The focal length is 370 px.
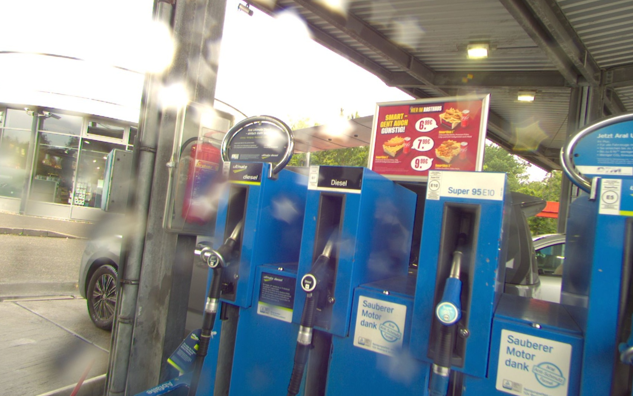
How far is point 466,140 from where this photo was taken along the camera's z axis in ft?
4.06

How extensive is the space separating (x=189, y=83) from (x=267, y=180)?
987mm

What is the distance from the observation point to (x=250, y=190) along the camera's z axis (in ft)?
4.47

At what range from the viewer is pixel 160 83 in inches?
80.1

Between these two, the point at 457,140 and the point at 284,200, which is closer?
the point at 457,140

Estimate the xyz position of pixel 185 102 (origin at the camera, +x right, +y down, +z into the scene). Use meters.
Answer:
(-0.64, -0.45, 1.80)

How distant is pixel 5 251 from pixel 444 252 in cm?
848

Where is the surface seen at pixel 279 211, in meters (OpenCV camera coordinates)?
(-0.15, 0.05, 1.45)

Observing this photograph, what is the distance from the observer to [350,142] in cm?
1492

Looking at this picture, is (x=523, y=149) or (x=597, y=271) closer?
(x=597, y=271)

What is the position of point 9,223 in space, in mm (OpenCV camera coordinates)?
(-8166, 656, 9624)

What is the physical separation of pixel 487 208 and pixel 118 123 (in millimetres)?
14840

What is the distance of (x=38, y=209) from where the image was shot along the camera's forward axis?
12.8 m

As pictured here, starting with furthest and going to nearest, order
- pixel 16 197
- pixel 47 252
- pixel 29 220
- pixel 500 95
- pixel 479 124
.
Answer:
pixel 16 197, pixel 29 220, pixel 47 252, pixel 479 124, pixel 500 95

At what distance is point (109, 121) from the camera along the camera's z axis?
43.8 feet

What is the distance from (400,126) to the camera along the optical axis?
1304 mm

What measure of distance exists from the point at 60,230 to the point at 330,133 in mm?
9087

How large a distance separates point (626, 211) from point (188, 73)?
28.5 m

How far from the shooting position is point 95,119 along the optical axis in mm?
13176

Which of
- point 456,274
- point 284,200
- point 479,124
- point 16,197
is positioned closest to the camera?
point 479,124

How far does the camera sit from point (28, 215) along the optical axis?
41.7 feet

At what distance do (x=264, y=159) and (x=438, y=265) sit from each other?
1471 millimetres

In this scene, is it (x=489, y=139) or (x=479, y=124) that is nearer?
(x=489, y=139)
